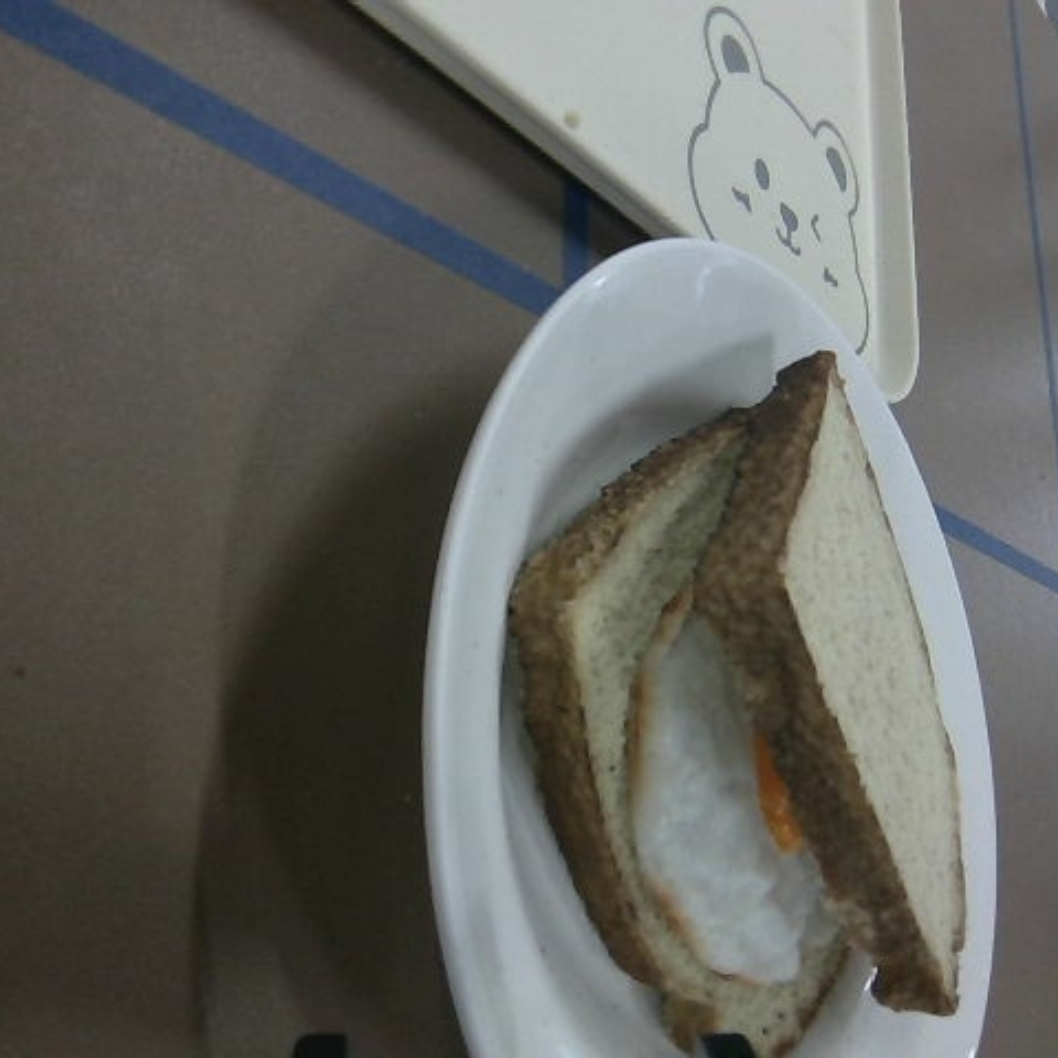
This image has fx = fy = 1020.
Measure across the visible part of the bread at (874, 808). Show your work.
Real span ~ 12.4 cm
Opposite edges: (751, 438), (943, 1013)
Span in pixels = sqrt((943 - 751)**2 + (1013 - 438)**2) = 606 px
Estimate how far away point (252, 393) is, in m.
0.184
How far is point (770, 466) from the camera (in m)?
0.210
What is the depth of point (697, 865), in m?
0.195
